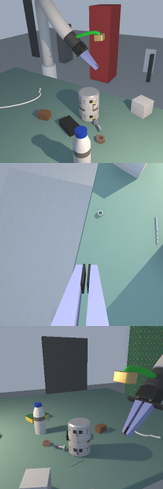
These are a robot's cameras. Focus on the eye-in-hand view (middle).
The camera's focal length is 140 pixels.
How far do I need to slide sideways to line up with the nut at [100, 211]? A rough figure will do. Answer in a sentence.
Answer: With respect to the gripper tips, the lateral displacement of the nut at [100, 211] is 1 cm right.
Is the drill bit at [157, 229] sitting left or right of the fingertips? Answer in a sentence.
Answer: With the gripper as reference, the drill bit at [157, 229] sits to the right.
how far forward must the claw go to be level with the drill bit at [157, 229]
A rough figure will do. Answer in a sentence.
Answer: The drill bit at [157, 229] lies ahead of the gripper tips, along the gripper axis, by 14 cm.
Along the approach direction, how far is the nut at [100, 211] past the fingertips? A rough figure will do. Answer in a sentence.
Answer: The axial distance from the jaws to the nut at [100, 211] is 16 cm.
